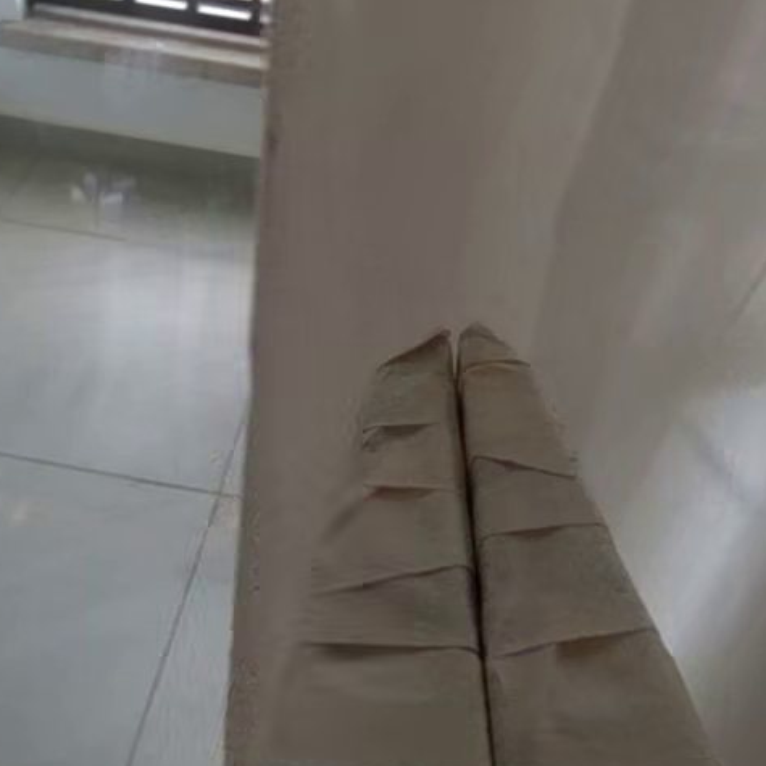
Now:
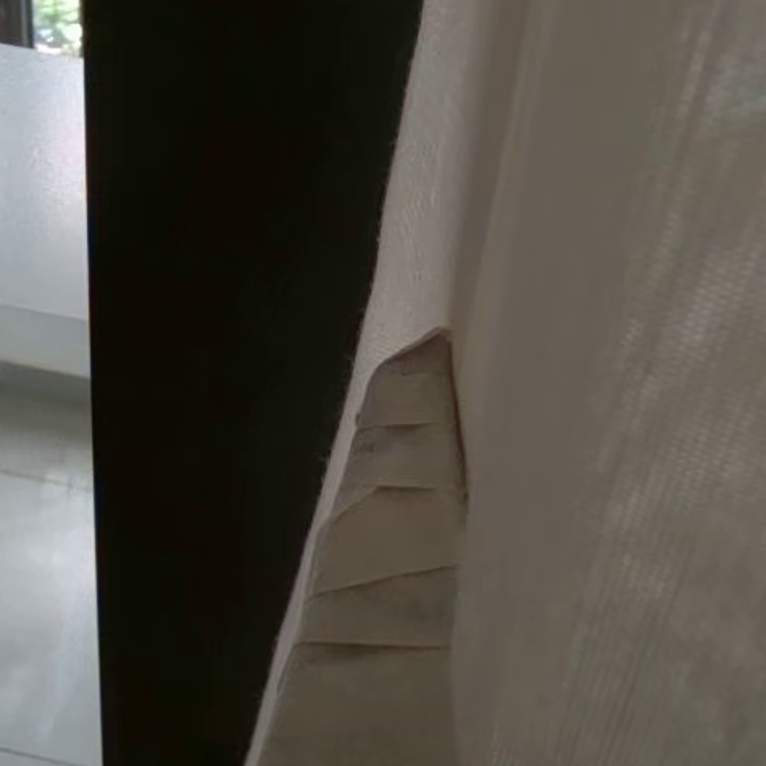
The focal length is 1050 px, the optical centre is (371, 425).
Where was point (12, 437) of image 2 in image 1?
[61, 196]
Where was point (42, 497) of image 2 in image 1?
[99, 249]
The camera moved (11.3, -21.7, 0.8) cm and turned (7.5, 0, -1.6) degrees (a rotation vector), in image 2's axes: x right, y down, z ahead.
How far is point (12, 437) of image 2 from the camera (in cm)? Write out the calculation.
In image 1: (61, 196)
Lens distortion: small
With the camera's turn undone = (61, 196) rotated by (-7.5, 0, 1.6) degrees = (72, 328)
Disparity in y = 328 - 437 = -109 px
Pixels from centre = 328 - 425 = -97 px
Depth = (focal length * move down - pixels from centre * move ahead) / disparity = (1050 * (-21.7) - (-97) * 0.8) / (-109) = (-22785 - (-77.6)) / (-109) = -22707.4 / (-109) = 208.3 cm
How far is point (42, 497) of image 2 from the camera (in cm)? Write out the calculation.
In image 1: (99, 249)
Lens distortion: small
With the camera's turn undone = (99, 249) rotated by (-7.5, 0, 1.6) degrees = (106, 381)
Disparity in y = 381 - 497 = -116 px
Pixels from centre = 381 - 425 = -44 px
Depth = (focal length * move down - pixels from centre * move ahead) / disparity = (1050 * (-21.7) - (-44) * 0.8) / (-116) = (-22785 - (-35.2)) / (-116) = -22749.8 / (-116) = 196.1 cm
